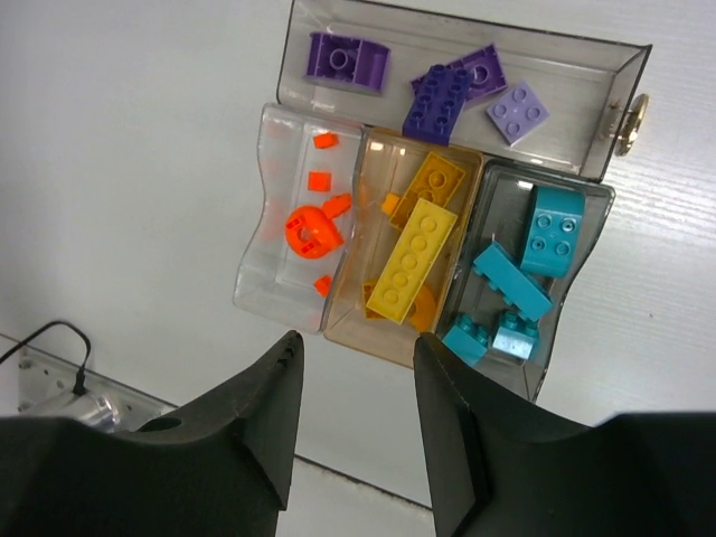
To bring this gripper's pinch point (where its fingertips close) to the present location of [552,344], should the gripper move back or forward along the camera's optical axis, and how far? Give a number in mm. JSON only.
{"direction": "forward", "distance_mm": 154}

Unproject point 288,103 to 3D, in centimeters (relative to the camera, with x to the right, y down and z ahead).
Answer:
(-5.6, -12.6, 32.8)

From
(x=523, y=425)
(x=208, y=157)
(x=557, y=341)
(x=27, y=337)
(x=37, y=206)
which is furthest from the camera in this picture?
(x=27, y=337)

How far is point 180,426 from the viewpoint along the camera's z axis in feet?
0.23

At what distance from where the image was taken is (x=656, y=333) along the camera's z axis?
332 mm

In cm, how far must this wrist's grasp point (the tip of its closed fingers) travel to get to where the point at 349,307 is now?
22.3

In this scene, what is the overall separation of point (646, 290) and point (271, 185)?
29.9 centimetres

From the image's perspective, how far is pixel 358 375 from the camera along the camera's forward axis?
409 millimetres

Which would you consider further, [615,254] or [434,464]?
[615,254]

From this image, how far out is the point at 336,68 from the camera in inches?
12.39

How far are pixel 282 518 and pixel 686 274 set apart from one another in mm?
337

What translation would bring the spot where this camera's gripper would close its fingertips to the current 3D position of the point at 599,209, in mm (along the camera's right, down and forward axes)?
(150, -62, 126)

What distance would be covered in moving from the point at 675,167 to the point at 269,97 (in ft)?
1.04

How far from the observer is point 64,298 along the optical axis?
49.1cm

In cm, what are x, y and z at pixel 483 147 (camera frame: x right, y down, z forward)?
(9.2, -9.6, 33.7)

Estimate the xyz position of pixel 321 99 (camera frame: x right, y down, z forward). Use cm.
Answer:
(-3.5, -14.3, 36.3)

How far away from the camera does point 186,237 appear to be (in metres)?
0.43

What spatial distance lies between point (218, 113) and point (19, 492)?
40.7cm

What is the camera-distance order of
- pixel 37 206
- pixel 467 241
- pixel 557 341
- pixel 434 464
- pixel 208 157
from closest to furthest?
pixel 434 464, pixel 467 241, pixel 557 341, pixel 208 157, pixel 37 206

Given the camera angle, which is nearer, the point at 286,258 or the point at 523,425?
the point at 523,425

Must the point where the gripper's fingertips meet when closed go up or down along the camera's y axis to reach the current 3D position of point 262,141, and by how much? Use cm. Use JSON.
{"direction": "up", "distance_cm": 11.8}

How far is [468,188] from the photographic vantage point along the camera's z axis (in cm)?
33.3

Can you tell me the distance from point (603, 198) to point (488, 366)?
0.15 metres

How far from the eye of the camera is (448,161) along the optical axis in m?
0.32

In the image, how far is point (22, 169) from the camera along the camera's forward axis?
468 millimetres

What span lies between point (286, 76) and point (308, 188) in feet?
0.32

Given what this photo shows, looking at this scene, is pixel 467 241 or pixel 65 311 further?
pixel 65 311
